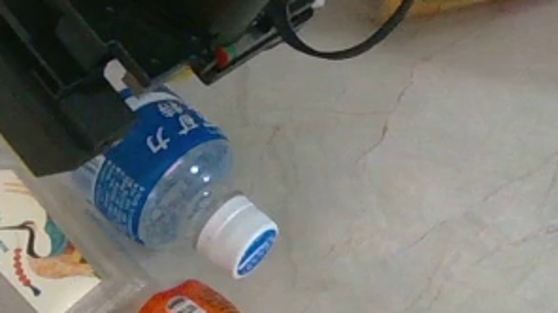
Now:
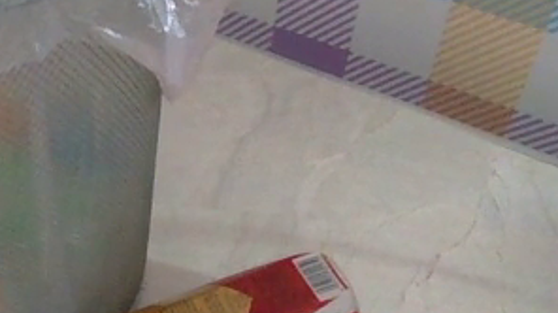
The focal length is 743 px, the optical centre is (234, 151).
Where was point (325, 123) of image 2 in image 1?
out of view
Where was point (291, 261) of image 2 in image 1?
out of view
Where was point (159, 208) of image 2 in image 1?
out of view
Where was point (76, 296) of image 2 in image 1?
out of view
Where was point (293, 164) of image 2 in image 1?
out of view
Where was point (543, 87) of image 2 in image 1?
out of view
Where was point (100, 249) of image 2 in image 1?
out of view
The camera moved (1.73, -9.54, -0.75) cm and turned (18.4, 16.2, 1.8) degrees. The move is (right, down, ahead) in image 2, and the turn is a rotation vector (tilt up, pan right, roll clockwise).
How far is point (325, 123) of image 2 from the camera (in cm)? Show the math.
In image 1: out of view, so can't triangulate
Depth by eye ≈ 65.8 cm
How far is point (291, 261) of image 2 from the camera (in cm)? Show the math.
In image 1: out of view, so can't triangulate
Depth by eye ≈ 44.4 cm
